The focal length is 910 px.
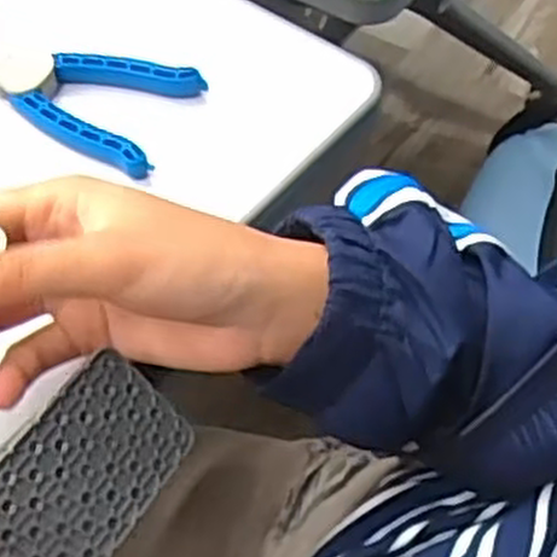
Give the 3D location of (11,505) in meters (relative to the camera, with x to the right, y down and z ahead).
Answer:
(-0.085, 0.072, 0.298)

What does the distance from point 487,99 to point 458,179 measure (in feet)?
0.465

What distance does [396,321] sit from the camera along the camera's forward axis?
335mm

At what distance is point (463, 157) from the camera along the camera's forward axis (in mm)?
1292

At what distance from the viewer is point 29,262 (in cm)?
28.9

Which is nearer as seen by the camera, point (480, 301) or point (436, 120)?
point (480, 301)

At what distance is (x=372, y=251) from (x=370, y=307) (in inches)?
0.85

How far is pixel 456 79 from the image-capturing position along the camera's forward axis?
52.75 inches

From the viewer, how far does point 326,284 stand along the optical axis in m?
0.326

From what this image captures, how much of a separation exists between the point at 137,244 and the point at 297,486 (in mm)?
221

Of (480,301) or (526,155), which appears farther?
(526,155)

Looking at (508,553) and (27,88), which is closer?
(508,553)

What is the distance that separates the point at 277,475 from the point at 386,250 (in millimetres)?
187

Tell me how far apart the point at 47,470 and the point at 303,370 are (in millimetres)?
96

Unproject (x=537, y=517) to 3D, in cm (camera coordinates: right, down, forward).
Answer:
(8.9, 8.2, 32.1)

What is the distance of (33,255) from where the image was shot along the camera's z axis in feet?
0.951

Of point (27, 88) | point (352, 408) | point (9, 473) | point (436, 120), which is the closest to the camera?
point (9, 473)

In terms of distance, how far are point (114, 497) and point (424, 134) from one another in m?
1.061

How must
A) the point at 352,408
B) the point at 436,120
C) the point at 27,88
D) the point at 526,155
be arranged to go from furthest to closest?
1. the point at 436,120
2. the point at 526,155
3. the point at 27,88
4. the point at 352,408

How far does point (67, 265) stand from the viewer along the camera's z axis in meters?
0.293

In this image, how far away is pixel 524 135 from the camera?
2.653 feet

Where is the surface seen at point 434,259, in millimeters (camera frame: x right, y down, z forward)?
(59, -7, 341)

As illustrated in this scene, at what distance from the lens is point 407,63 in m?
1.335
